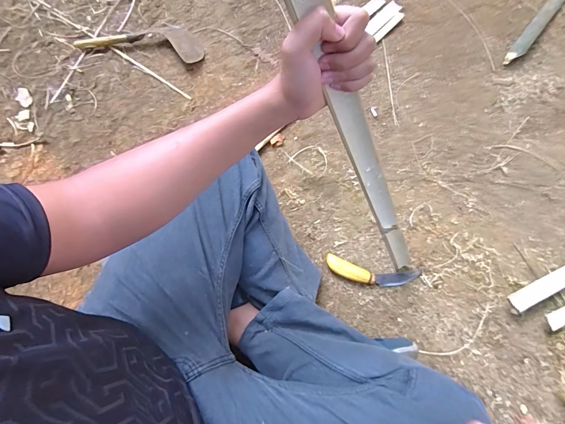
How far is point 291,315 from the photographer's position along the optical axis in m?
0.592

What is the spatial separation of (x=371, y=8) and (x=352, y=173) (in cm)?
58.5

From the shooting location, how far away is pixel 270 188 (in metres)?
0.604

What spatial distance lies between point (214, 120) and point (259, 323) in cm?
39.5

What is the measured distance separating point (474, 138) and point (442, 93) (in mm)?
158

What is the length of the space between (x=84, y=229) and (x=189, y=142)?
137 mm

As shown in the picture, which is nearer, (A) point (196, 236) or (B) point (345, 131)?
(B) point (345, 131)

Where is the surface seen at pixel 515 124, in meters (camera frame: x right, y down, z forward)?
(0.611, -0.229, 0.898)

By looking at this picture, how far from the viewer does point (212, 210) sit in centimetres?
54.0

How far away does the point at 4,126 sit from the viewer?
0.908 m

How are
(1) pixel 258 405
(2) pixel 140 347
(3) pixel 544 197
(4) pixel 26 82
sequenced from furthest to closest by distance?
1. (4) pixel 26 82
2. (3) pixel 544 197
3. (1) pixel 258 405
4. (2) pixel 140 347

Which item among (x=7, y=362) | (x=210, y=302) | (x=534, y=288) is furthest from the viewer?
(x=534, y=288)

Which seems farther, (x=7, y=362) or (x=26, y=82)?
(x=26, y=82)

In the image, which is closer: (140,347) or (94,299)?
(140,347)

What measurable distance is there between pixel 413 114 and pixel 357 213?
340 millimetres

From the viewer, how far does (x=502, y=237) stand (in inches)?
30.81

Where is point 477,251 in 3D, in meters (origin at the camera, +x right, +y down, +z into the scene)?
(0.437, 0.088, 0.765)

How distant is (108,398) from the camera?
263mm

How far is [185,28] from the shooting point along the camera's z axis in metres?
1.038

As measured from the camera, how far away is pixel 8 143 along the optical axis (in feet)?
2.961

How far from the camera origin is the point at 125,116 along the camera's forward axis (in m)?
0.932

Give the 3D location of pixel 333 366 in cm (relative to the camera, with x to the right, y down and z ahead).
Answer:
(7.9, 24.2, 52.1)

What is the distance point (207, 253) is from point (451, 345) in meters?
0.549
